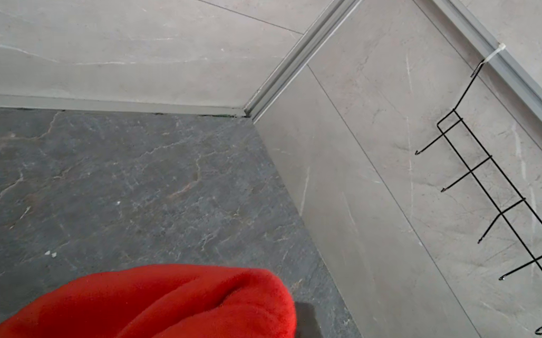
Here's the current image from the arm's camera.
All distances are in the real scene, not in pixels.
The vector from the spot at pixel (18,128) to the spot at pixel (308,182) has a length of 56.0 centimetres.
Of the spot at pixel (226,152) and the spot at pixel (18,128), nearest the camera position is the spot at pixel (18,128).
The spot at pixel (347,112) lies at roughly 75.4 centimetres from the camera.
Checking the spot at pixel (531,203) against the spot at pixel (308,182), the farther from the camera turns out to be the spot at pixel (308,182).
The camera's distance to the spot at pixel (269,7) comes out to 63.8 centimetres.
Along the camera's viewing axis, the spot at pixel (194,259) is 57.4 centimetres out.
The spot at pixel (347,112) and the spot at pixel (226,152) sit about 27.0 centimetres from each other.
